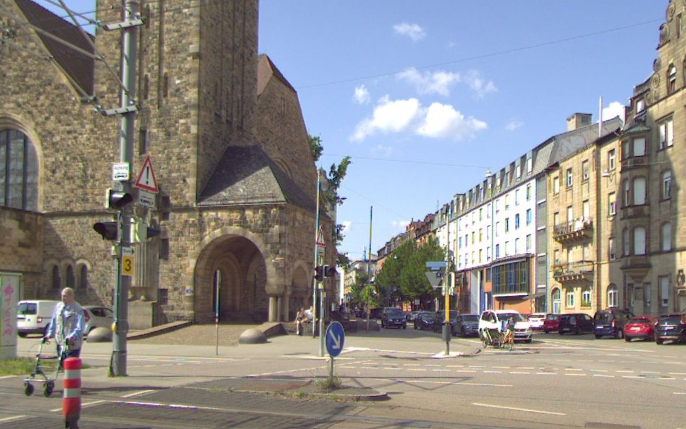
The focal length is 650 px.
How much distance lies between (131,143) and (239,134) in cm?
666

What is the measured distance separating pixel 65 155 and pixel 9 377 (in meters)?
29.9

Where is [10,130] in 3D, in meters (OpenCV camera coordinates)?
(-20.74, -4.92, 42.21)

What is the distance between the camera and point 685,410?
8.72 metres

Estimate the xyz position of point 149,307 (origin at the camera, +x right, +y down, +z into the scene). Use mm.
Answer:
(-10603, 4929, 35798)

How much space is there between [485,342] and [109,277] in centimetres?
2172

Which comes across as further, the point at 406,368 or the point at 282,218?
the point at 282,218

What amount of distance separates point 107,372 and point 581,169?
2059 inches

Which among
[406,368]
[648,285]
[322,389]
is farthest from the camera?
[648,285]

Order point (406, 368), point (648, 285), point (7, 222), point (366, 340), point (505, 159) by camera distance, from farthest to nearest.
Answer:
point (505, 159)
point (648, 285)
point (7, 222)
point (366, 340)
point (406, 368)

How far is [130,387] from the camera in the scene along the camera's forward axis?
1078 cm

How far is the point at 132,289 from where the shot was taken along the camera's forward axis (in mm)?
36765

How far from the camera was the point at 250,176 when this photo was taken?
36.6 metres

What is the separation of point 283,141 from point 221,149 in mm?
13274

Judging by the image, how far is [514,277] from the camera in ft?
236

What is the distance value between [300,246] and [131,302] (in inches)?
387

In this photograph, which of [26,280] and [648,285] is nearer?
[26,280]

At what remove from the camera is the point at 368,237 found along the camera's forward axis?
137ft

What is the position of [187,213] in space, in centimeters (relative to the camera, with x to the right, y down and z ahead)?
(-853, 0, 3618)

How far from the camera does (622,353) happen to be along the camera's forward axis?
22.5 metres

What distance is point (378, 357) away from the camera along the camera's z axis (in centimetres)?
2019

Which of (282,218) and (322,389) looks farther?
(282,218)

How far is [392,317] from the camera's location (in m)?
54.9
